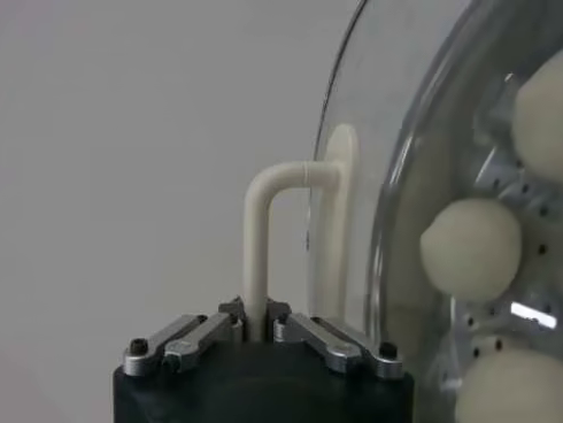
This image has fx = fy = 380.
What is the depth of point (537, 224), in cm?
23.5
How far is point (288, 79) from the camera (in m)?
0.487
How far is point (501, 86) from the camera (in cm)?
24.6
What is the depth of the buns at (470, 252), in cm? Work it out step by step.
Actual span ≈ 7.0 cm
Edges: (441, 290), (506, 208)
Span in pixels = √((506 − 441)² + (290 − 208)²) = 105 px
Distance from the camera = focal length × actual span / span in pixels = 380 × 7.0 / 105 = 25.3 cm
